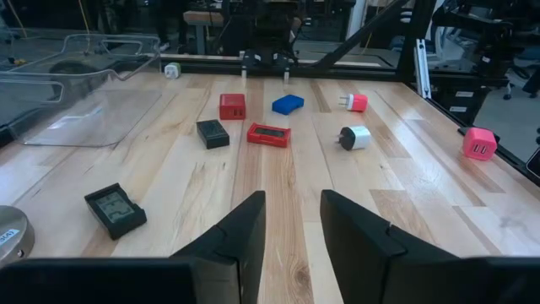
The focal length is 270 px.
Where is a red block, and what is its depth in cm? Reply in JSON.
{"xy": [231, 100], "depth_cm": 48.9}
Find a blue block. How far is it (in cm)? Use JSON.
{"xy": [289, 102], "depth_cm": 52.6}
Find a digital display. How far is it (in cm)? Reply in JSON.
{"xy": [115, 207], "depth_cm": 27.7}
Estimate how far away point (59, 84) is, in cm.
34.3
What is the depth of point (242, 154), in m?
0.397
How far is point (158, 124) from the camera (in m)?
0.460
